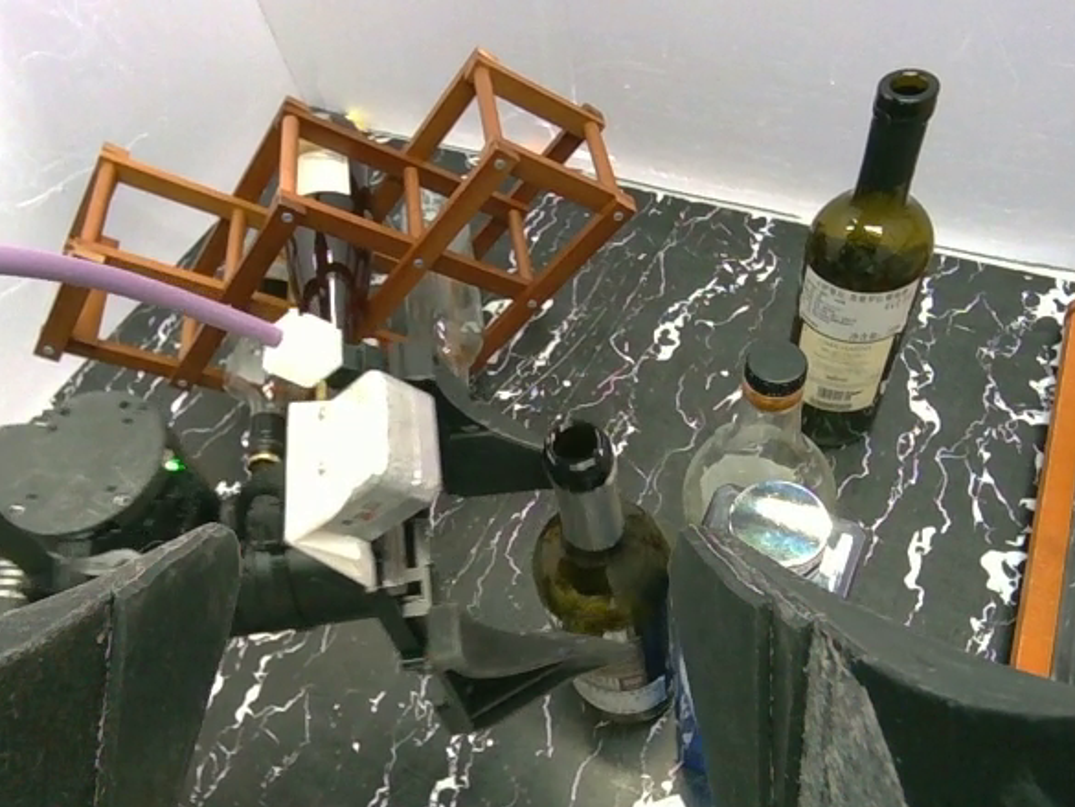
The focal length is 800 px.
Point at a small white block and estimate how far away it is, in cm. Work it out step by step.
Pixel: (304, 359)
Endpoints: (292, 383), (318, 318)
Size in the image = sqrt((318 - 292)^2 + (383 - 318)^2) = 70 px
Real size: about 2.3 cm
Distance = focal length * real size / size in the image = 800 * 2.3 / 70 = 26.3 cm
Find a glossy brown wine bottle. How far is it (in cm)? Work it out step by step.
Pixel: (871, 230)
Endpoints: (807, 237), (923, 274)
Size in the image = sqrt((923 - 807)^2 + (274 - 237)^2) = 122 px
Real size: about 7.1 cm
Distance = focal length * real size / size in the image = 800 * 7.1 / 122 = 46.6 cm
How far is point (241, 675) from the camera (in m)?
0.62
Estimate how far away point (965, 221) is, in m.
0.70
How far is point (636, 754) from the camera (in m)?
0.54
